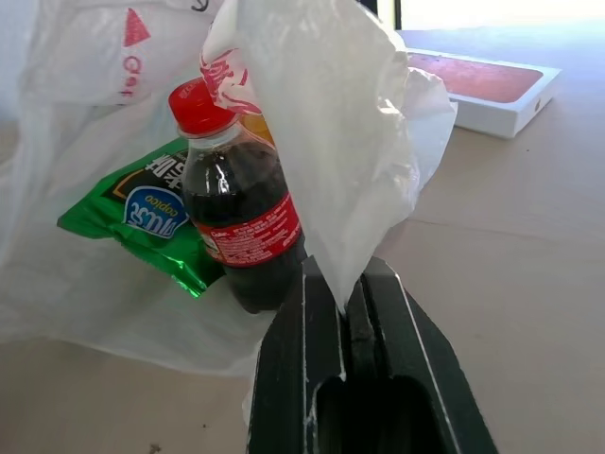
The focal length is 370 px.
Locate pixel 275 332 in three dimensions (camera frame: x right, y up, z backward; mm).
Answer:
(-4, -18, -62)

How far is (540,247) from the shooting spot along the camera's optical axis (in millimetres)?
245

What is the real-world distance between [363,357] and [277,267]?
0.162 m

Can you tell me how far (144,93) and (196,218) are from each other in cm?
9.3

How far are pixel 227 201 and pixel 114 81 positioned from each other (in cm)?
10.6

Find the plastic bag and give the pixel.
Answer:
[312,143]

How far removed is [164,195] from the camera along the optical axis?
0.231 meters

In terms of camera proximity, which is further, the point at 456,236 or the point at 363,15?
the point at 456,236

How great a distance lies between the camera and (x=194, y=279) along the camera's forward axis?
0.223m

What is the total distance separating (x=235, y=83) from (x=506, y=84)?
297 mm

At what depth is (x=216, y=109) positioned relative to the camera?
16.9 centimetres

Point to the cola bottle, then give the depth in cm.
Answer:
(242, 222), 19.2 cm

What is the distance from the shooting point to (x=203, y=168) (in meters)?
0.185

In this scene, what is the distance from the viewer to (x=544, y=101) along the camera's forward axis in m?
0.341

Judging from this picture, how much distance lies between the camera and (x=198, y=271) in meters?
0.225

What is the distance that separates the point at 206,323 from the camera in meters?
0.256

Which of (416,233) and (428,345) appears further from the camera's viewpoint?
(416,233)

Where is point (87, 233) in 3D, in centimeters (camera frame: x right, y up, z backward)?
(-13.5, -0.4, -23.5)

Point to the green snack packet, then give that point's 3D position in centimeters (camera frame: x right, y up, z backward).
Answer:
[142, 222], at (-9.7, 0.2, -22.9)

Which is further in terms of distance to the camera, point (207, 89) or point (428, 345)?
point (207, 89)
